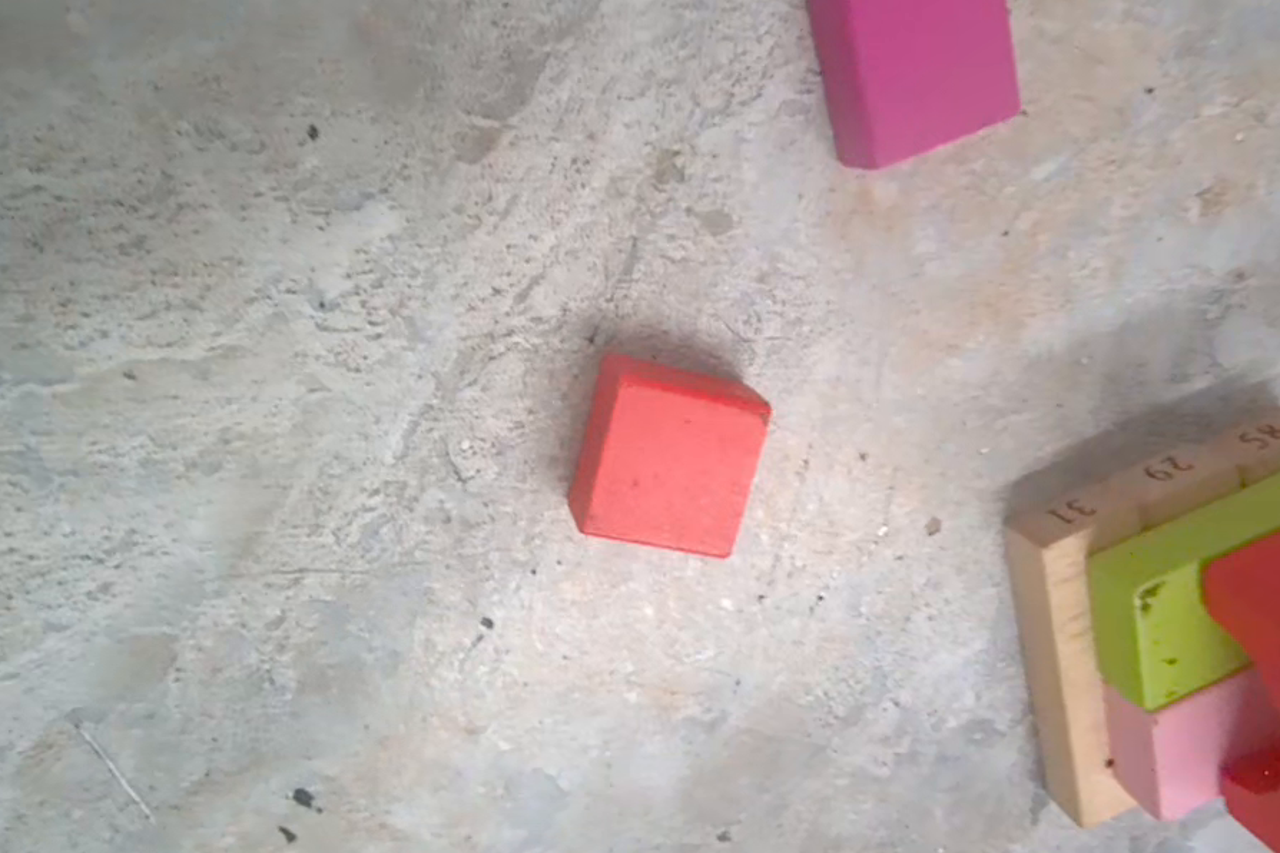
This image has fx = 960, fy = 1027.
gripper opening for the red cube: 0.033 m.
